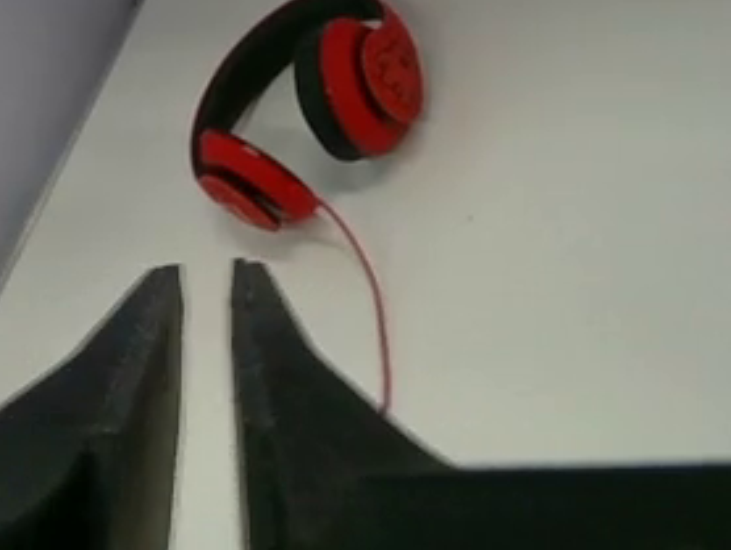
Question: What's the distance from my viewpoint to the spot at (132,388)? (Unit: centimeters) Round it. Tell me briefly.
Answer: The spot at (132,388) sits about 10 cm away.

Question: Tell me how far into the scene the spot at (477,340) sits, measured from the camera. (Unit: centimeters) Round it. Tell me briefly.
Answer: 56 cm, roughly.

Question: Estimate depth: the spot at (671,169). (Unit: centimeters) Round it. Tell me briefly.
Answer: 54 cm or so.

Question: Find the real distance, not the image one, between the spot at (653,122) and the spot at (437,61). (Unit: centimeters) Round it. Tell me briefly.
Answer: 16 cm or so.

